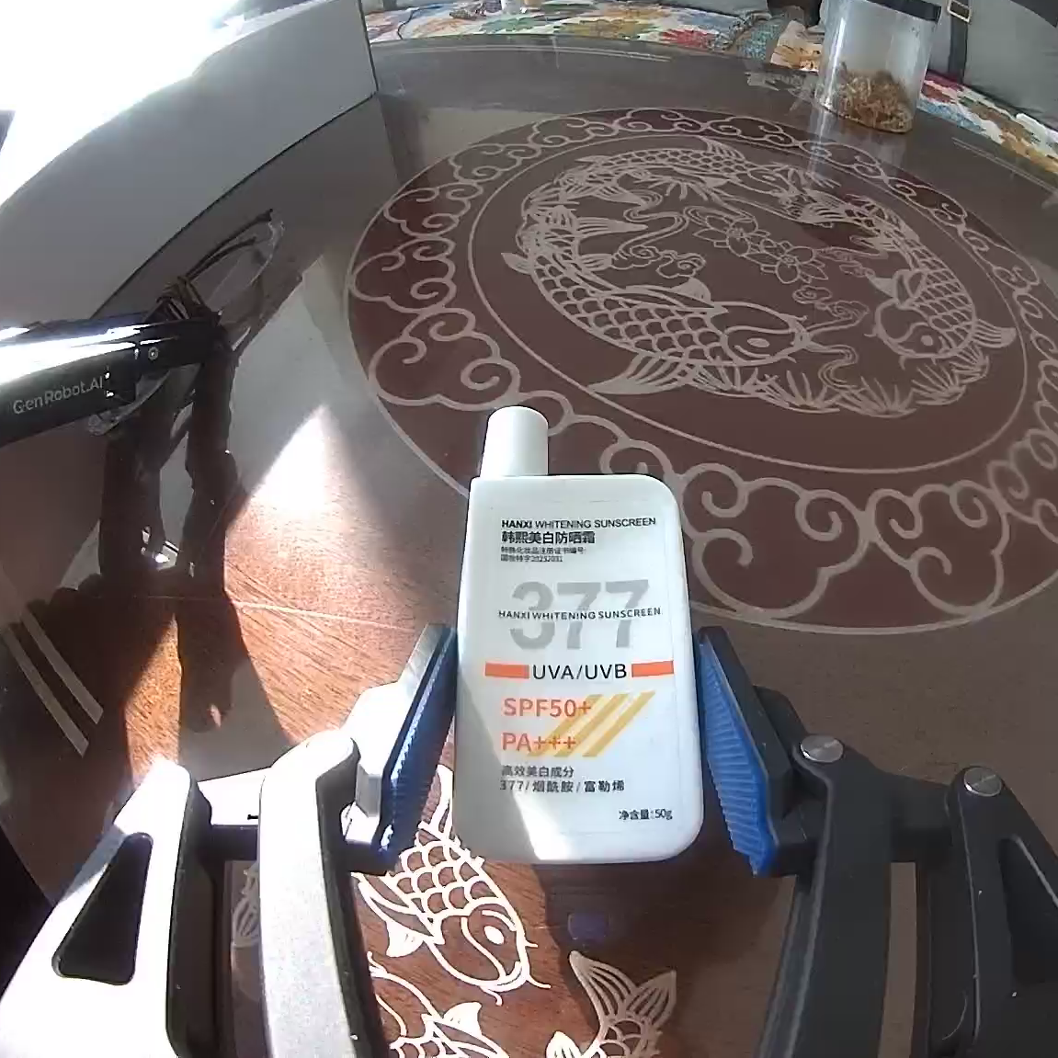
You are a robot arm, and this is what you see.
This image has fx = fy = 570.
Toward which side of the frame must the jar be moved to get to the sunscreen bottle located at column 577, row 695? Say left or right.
Left
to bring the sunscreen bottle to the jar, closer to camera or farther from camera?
Farther
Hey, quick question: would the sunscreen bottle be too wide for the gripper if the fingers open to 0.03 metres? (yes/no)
Yes
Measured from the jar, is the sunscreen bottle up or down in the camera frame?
Down
